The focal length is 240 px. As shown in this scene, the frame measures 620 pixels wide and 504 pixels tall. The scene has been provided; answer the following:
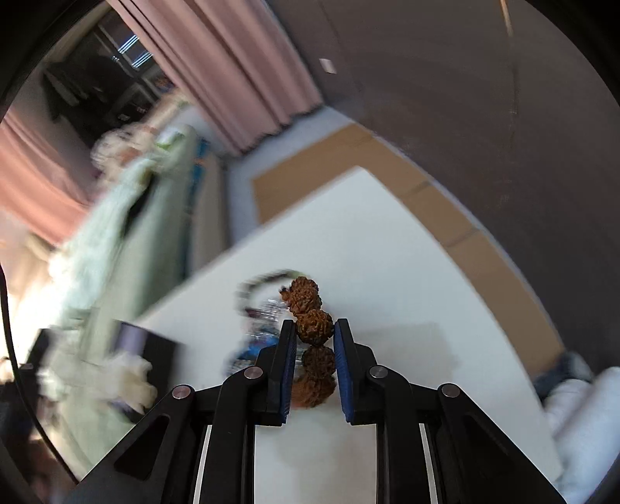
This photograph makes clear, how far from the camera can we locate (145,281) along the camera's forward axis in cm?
41.5

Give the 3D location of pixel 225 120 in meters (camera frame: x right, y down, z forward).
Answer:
(-0.539, -0.906, 1.205)

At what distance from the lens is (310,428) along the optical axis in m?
0.15

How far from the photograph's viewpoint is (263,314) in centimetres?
21.8

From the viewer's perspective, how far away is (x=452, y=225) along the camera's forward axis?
0.63m

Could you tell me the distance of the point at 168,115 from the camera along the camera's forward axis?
1.11 metres

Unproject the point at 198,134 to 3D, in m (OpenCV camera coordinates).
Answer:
(-0.742, -0.866, 1.252)

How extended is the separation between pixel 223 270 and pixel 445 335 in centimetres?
24.8

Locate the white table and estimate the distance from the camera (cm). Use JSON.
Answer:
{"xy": [388, 252], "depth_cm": 19.3}

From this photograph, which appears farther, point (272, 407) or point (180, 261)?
point (180, 261)

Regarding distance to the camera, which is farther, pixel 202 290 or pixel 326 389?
pixel 202 290

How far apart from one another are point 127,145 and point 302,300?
2.01 meters

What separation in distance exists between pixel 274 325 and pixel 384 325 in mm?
93

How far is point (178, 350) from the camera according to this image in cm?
24.1

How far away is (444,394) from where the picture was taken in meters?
0.06

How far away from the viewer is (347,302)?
0.623 feet

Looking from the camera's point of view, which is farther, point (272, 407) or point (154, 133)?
point (154, 133)

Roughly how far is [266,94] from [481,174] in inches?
50.40

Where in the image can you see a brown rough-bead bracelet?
(312, 315)
